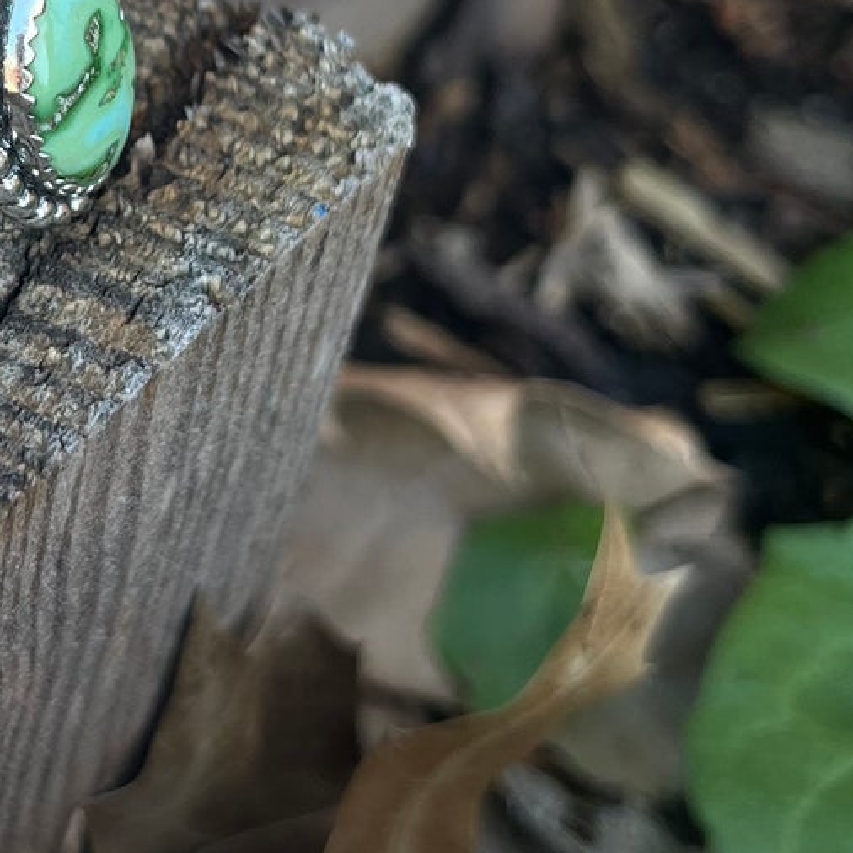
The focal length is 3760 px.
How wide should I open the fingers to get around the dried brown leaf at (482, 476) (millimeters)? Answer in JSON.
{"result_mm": 32}
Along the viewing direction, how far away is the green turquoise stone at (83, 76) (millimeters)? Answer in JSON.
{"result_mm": 194}
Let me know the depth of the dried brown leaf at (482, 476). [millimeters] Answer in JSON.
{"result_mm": 275}
